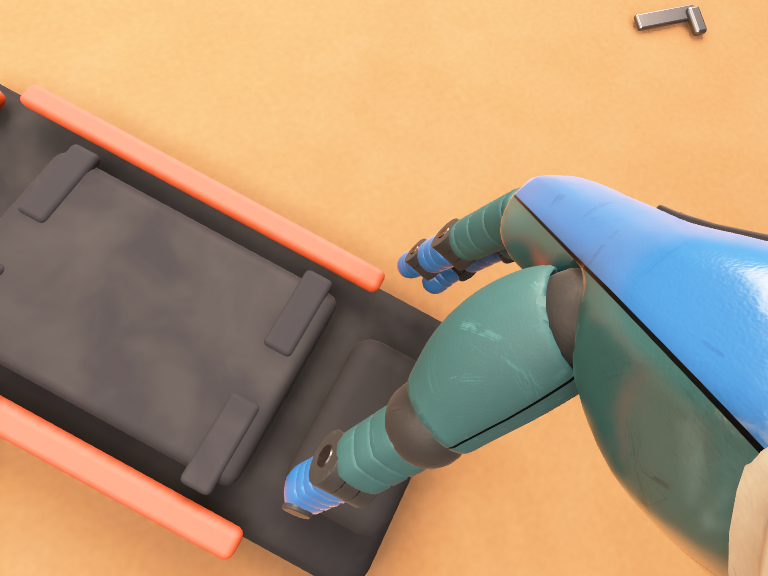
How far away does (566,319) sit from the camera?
78mm

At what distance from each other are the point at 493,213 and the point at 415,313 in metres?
0.109

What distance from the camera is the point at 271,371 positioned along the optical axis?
20.3 centimetres

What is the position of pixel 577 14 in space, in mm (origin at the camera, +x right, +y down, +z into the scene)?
(161, -227, 345)

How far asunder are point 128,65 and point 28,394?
0.727 ft

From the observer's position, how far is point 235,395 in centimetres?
19.7

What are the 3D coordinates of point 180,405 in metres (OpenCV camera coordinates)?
(-0.095, 0.055, 0.194)

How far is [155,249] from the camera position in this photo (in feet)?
0.691

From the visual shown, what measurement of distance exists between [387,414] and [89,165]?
0.697 ft

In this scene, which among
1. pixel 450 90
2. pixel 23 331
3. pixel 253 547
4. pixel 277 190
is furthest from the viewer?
pixel 450 90

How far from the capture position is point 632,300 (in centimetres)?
6.5

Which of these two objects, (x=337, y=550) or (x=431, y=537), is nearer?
(x=337, y=550)

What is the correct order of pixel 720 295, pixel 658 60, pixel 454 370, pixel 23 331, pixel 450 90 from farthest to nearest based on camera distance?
pixel 658 60
pixel 450 90
pixel 23 331
pixel 454 370
pixel 720 295

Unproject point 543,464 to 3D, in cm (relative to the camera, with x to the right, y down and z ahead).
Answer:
(9.8, 10.8, 25.4)

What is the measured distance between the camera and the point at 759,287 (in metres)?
0.055

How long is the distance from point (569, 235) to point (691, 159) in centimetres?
31.9

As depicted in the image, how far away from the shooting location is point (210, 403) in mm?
196

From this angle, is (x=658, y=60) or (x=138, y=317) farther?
(x=658, y=60)

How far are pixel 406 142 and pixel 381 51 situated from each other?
0.078 m

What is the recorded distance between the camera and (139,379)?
0.640 feet

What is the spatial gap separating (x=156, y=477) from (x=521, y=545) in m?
0.203

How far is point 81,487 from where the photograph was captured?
0.732 ft

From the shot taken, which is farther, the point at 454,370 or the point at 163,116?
the point at 163,116
